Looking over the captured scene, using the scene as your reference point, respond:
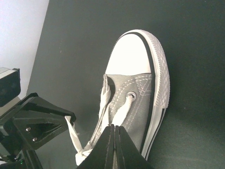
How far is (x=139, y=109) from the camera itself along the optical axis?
12.8cm

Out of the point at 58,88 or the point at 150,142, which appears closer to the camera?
the point at 150,142

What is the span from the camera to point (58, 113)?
0.212 metres

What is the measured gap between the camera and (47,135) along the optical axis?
0.692 feet

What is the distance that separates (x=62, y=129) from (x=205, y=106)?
0.615 feet

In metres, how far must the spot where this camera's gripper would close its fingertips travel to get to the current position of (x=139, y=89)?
0.049

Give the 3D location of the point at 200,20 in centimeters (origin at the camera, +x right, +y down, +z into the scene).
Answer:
(9.2, -6.6, 14.0)

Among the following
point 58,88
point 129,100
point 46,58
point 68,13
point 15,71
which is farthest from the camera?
point 46,58

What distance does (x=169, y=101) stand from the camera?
0.150 metres

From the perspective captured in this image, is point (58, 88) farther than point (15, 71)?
Yes

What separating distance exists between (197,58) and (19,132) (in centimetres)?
25.0

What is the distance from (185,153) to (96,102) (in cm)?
15.0

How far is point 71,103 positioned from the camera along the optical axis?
30.4 cm

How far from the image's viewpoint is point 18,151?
20.6 centimetres

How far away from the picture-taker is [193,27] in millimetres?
144

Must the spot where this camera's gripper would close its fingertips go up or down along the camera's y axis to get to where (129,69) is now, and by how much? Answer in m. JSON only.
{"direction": "up", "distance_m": 0.048}

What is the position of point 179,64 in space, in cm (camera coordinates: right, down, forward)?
(7.4, -2.2, 14.9)

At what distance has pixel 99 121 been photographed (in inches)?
5.47

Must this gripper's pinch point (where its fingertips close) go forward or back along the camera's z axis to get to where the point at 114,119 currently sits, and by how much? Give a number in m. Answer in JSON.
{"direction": "forward", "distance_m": 0.035}

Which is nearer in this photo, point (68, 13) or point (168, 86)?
point (168, 86)

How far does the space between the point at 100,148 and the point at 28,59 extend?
2.336ft

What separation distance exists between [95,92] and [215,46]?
0.182 meters

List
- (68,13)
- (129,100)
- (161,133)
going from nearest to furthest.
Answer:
(129,100) → (161,133) → (68,13)

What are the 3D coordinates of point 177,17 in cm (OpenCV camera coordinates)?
(7.7, -7.9, 15.9)

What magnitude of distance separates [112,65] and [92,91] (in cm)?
11.0

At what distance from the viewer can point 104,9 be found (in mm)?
268

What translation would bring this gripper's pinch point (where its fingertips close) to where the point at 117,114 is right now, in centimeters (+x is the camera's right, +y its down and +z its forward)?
(0.3, -0.6, 3.4)
